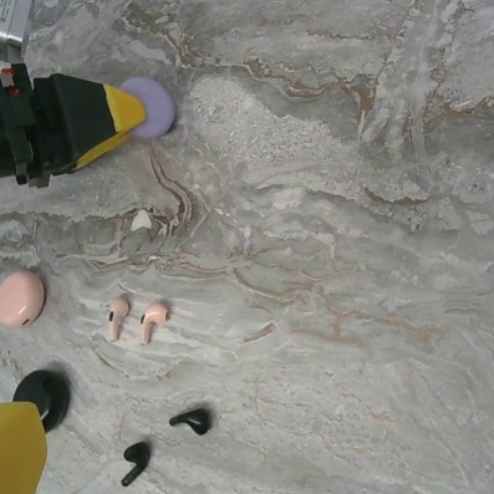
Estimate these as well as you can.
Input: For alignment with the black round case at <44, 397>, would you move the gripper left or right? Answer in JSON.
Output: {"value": "left"}
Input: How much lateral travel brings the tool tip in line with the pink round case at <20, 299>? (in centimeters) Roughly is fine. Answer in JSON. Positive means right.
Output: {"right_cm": -22}
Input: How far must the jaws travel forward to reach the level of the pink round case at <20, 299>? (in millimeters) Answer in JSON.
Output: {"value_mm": 281}
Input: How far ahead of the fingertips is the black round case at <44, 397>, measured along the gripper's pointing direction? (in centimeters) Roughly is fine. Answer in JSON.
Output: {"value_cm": 21}
